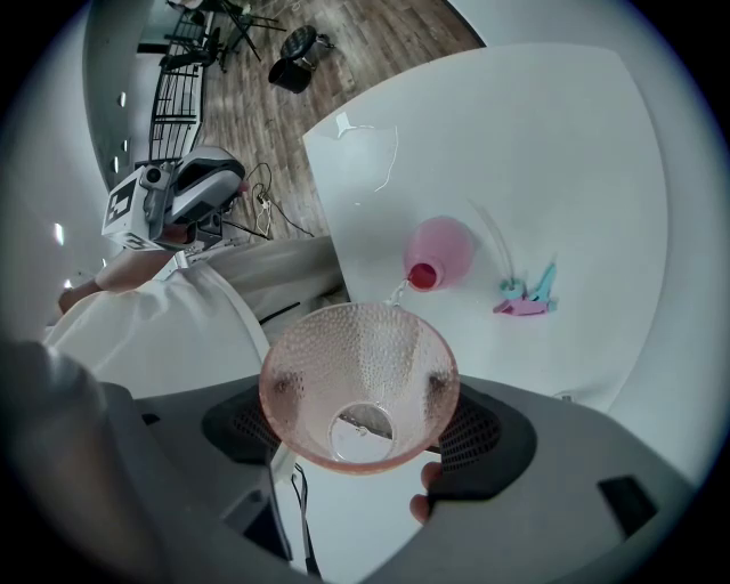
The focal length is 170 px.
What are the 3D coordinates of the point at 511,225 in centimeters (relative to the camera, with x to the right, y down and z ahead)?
(19.8, -8.5, 17.7)

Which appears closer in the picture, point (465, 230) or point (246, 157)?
point (465, 230)

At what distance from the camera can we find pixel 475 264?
22.2cm

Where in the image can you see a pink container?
(437, 253)

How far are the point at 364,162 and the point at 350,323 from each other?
27.2 centimetres

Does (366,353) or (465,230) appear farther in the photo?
(465,230)

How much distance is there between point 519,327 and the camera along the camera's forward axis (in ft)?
0.697

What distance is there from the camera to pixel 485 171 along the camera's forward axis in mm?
169

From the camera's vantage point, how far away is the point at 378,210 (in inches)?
10.51

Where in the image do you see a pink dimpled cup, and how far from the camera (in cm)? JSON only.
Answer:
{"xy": [358, 382], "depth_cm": 10.0}

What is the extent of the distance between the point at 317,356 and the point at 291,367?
0.015 meters

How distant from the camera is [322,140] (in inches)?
10.19

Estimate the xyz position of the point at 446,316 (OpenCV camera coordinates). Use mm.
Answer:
(146, 45, 275)

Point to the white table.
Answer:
(570, 160)

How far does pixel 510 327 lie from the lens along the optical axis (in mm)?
221

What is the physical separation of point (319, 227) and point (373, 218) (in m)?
1.184

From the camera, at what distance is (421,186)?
0.220 m

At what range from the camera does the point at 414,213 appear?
9.50 inches

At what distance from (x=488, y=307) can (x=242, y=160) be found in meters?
2.553

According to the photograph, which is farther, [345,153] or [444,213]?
[345,153]
